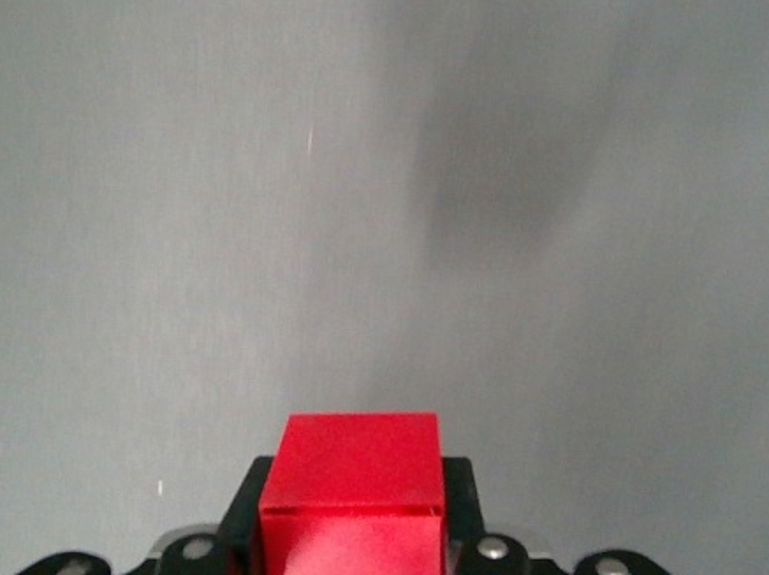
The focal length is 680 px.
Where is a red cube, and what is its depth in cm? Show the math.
Location: (352, 521)
Edges: (257, 532), (446, 532)
Size in pixels = 446 - 257 = 189 px
Physical size ≈ 3.6 cm
Depth = focal length × physical size / size in pixels = 680 × 3.6 / 189 = 13.0 cm
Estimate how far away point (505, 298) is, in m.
0.235
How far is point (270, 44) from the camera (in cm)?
20.8
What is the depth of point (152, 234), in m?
0.228
